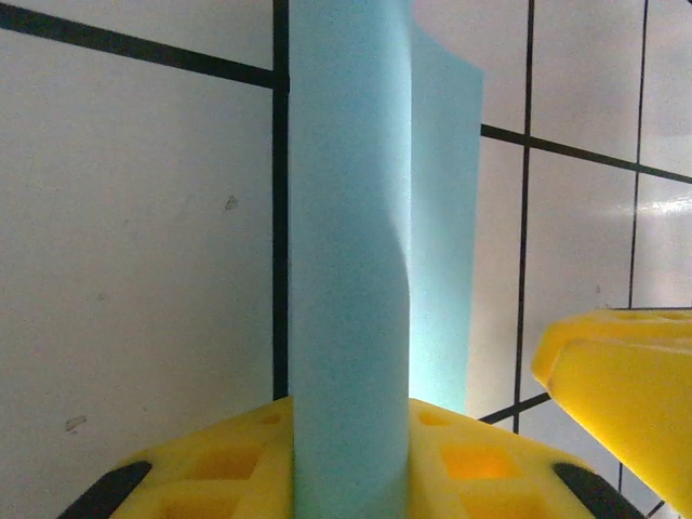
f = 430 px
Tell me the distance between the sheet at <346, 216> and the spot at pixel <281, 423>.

The estimated distance from the spot at pixel <281, 423> to the sheet at <346, 216> is 4.2 centimetres.

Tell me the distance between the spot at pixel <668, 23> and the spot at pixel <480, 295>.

The estimated distance from the spot at pixel <480, 295> to the spot at pixel <668, 23> is 20.3 centimetres.

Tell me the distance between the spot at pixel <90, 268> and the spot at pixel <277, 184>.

The estimated distance from the spot at pixel <277, 184> to the spot at pixel <90, 268> is 4.2 centimetres.

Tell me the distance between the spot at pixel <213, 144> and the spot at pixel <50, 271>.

The estimated distance from the spot at pixel <50, 271> to the spot at pixel <213, 144> is 3.8 centimetres.

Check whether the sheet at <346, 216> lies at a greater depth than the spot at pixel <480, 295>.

no

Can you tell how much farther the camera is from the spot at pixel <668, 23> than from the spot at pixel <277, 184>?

The spot at pixel <668, 23> is farther from the camera than the spot at pixel <277, 184> by 12.7 centimetres.

